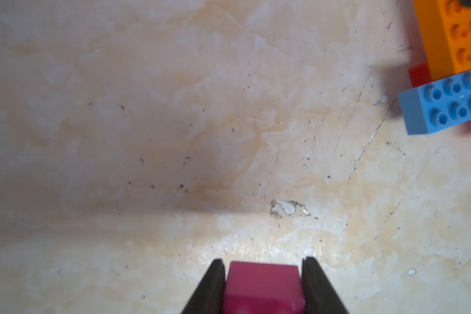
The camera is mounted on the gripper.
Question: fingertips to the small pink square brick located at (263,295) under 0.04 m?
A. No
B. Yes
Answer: B

